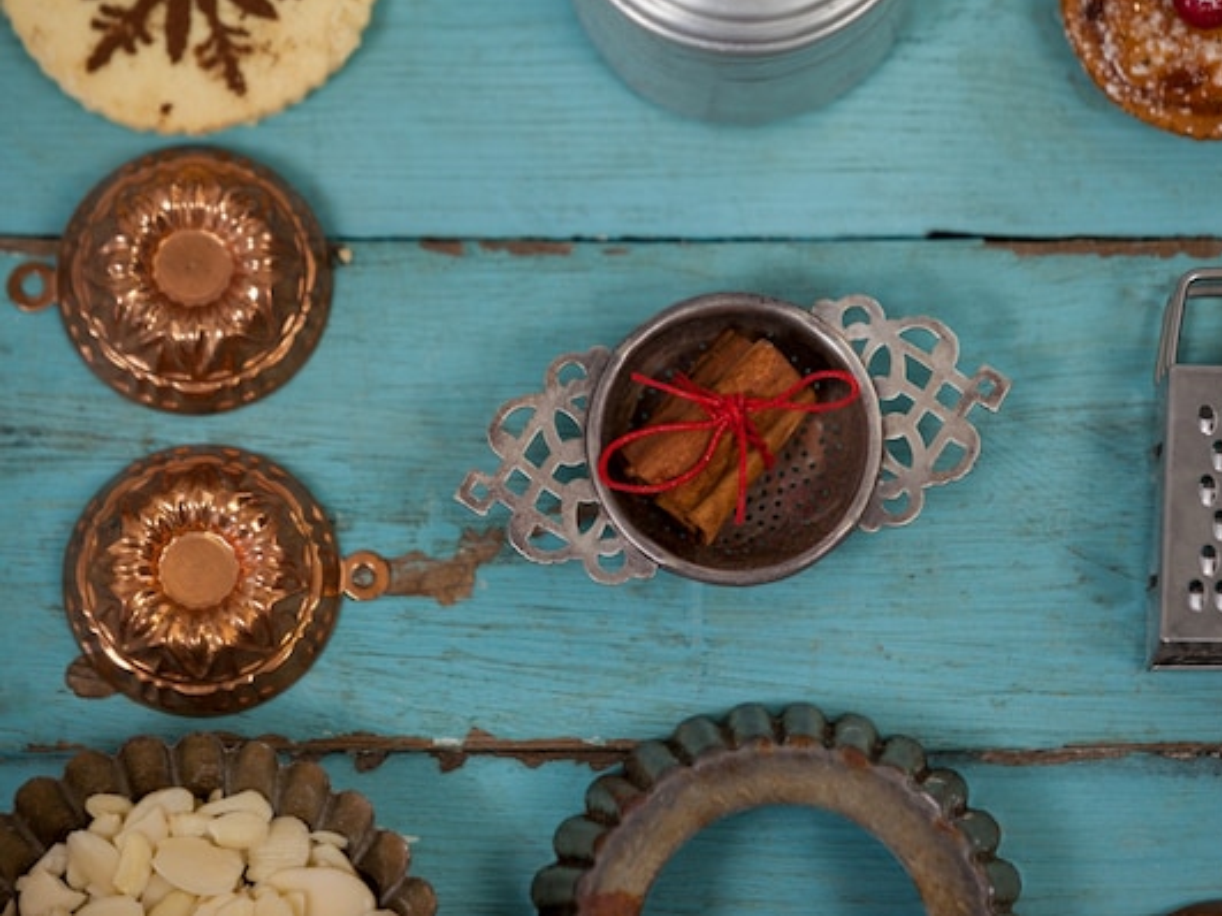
What's the distance to the cinnamon stick bundle from the camera position? Reply in plain English.
The camera depth at the cinnamon stick bundle is 58.4 cm.
How far is the spot at pixel [348, 242] from where the picture was taken? Reply in plain English.
From the viewpoint of this photo, the spot at pixel [348, 242] is 60.8 cm away.
The fluted copper mold at pixel [208, 581] — depth? Reply in plain English.
The distance from the camera to the fluted copper mold at pixel [208, 581] is 59.2 cm.
Need depth of the red twine from the camera. Reply in plain English.
The red twine appears at a camera distance of 58.0 cm.
Compute the depth of the spot at pixel [357, 588] in camera coordinates. Reply in plain English.
Seen from the camera, the spot at pixel [357, 588] lies at a depth of 60.2 cm.
Depth to the spot at pixel [17, 111], please. Reply in plain English.
The spot at pixel [17, 111] sits 60.7 cm from the camera.
Please tell me the depth of the spot at pixel [1087, 714] as seen from the camera. Reply in plain English.
From the lens, the spot at pixel [1087, 714] is about 60.3 cm away.
Give the 3D distance separating the cinnamon stick bundle at pixel [691, 445] and the red twine at pixel [721, 424]. Reply in plain English.
The red twine at pixel [721, 424] lies at a distance from the cinnamon stick bundle at pixel [691, 445] of about 0.9 cm.
